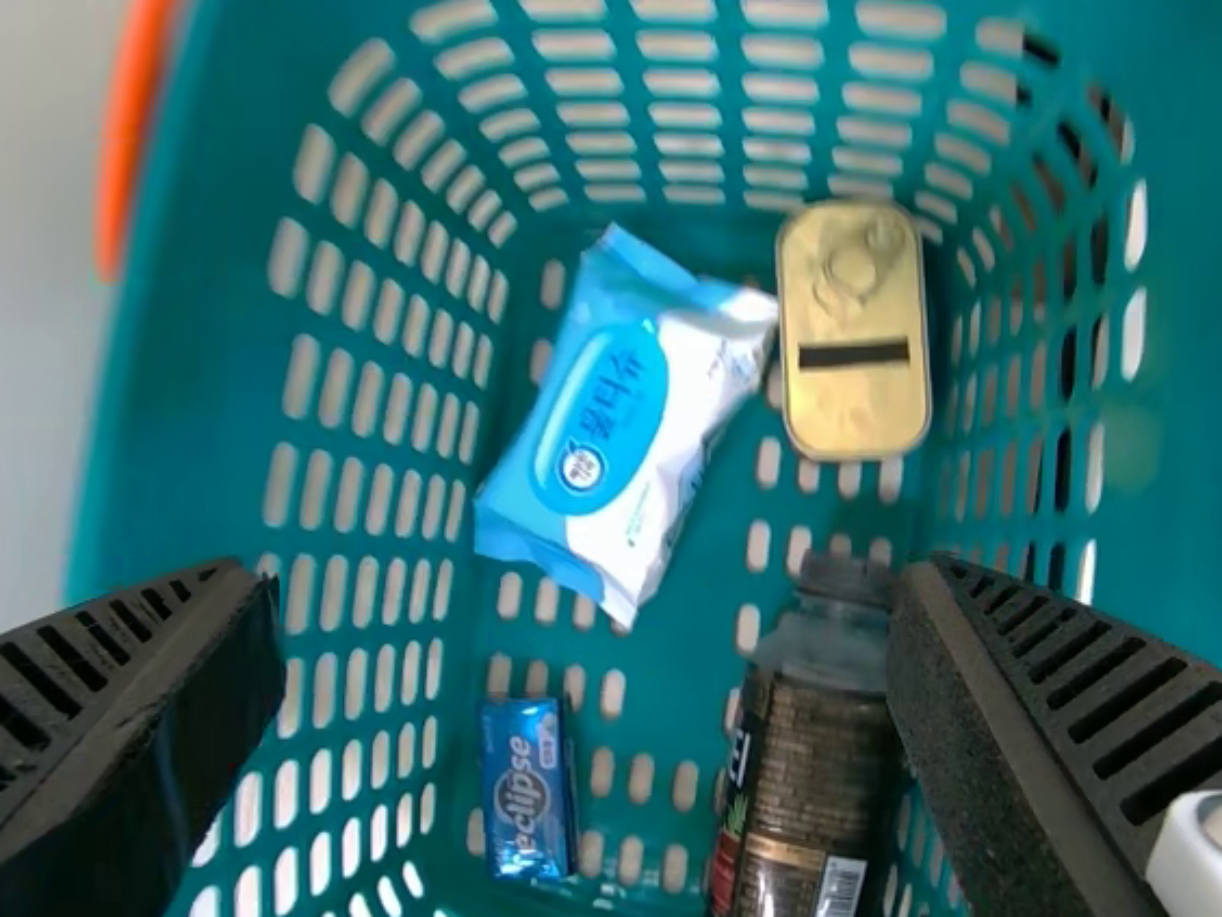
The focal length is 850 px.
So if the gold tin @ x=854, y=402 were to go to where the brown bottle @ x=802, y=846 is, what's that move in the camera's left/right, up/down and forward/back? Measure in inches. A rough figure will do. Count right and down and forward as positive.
(-1, +6, -1)
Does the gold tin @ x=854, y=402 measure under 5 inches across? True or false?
True.
